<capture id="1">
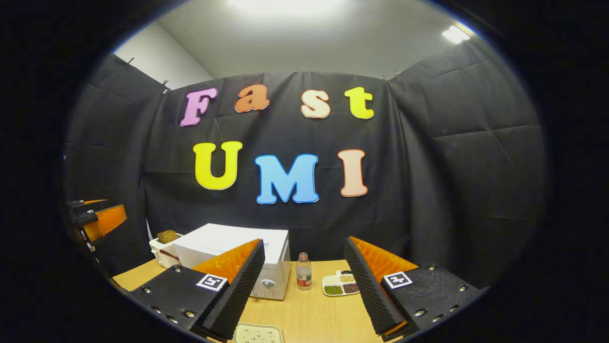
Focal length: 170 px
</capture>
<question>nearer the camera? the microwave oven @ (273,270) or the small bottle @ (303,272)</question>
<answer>The microwave oven</answer>
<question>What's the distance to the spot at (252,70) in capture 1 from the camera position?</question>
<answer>Approx. 78.6 in</answer>
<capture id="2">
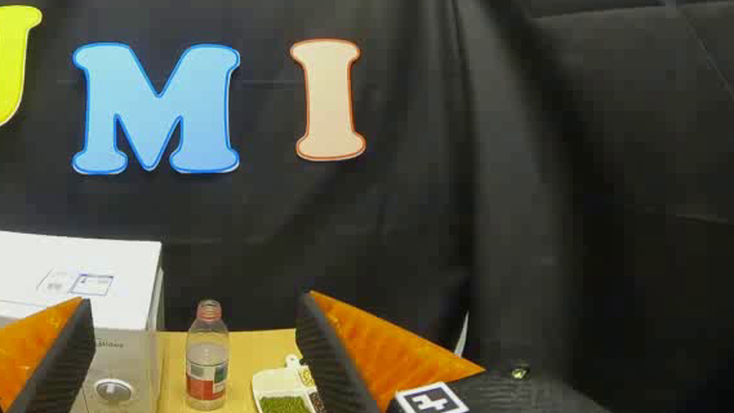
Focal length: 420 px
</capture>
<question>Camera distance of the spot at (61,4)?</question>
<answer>Approx. 21.7 in</answer>
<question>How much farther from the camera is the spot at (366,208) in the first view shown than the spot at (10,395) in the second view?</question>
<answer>30.2 in</answer>
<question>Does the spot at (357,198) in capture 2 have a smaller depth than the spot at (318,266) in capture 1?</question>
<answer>No</answer>
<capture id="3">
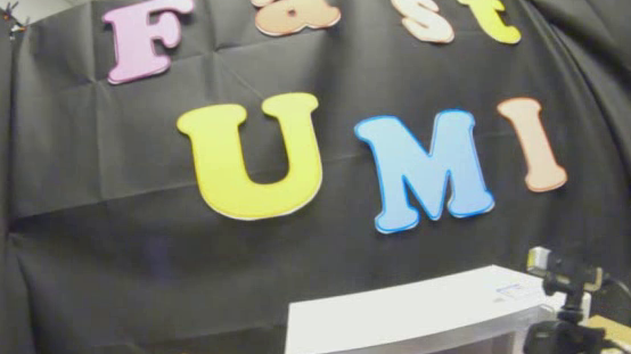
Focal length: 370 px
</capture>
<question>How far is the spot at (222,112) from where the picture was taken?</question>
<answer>Approx. 34.7 in</answer>
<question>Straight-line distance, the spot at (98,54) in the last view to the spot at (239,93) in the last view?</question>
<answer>Approx. 18.1 in</answer>
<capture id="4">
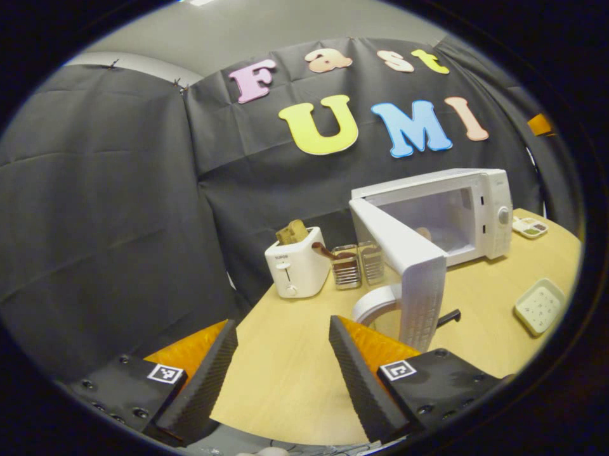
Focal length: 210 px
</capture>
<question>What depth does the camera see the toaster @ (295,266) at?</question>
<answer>Approx. 20.7 in</answer>
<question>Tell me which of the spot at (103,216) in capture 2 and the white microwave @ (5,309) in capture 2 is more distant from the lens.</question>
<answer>The spot at (103,216) in capture 2</answer>
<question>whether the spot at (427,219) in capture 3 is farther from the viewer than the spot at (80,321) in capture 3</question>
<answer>Yes</answer>
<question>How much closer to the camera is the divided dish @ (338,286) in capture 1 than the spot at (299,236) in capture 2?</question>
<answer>15.5 in</answer>
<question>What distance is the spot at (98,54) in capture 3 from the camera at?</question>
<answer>Approx. 35.1 in</answer>
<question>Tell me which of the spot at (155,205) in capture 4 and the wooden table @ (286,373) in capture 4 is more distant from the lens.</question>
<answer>The spot at (155,205) in capture 4</answer>
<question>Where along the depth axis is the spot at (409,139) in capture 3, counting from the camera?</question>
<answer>Approx. 36.7 in</answer>
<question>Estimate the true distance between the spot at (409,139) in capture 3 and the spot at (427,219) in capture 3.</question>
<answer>Approx. 9.0 in</answer>
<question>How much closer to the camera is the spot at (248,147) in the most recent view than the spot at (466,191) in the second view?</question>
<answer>6.0 in</answer>
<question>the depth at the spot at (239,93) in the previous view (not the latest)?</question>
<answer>Approx. 36.0 in</answer>
